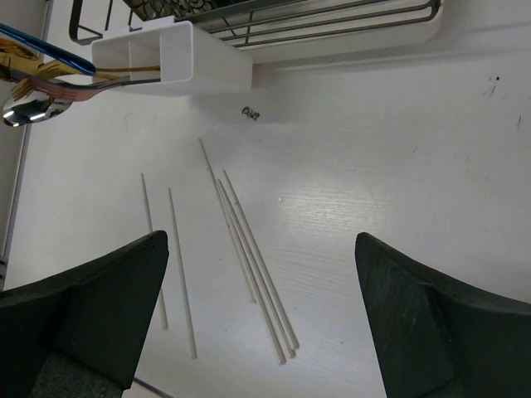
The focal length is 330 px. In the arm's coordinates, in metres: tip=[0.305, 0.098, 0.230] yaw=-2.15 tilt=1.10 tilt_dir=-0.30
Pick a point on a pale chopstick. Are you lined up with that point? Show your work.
Pale chopstick: pixel (176, 231)
Going straight down, the gripper lands at: (367, 244)
Error right in the image: about -0.262 m
Error up in the image: about 0.020 m
Image right, in the arm's axes = (cos(yaw), sin(yaw)) = (cos(-2.15), sin(-2.15)) = (-0.547, -0.837)
Image up, in the arm's axes = (-sin(yaw), cos(yaw)) = (0.837, -0.547)
Move = error right * image right + error up * image up = -0.262 * (-0.547, -0.837) + 0.020 * (0.837, -0.547) = (0.160, 0.208) m
Goal = tip + move = (0.305, 0.098) + (0.160, 0.208) = (0.465, 0.306) m
Length of the move = sqrt(0.160^2 + 0.208^2) = 0.262 m
Lined up (within 0.02 m)? 0.262 >= 0.02, so no
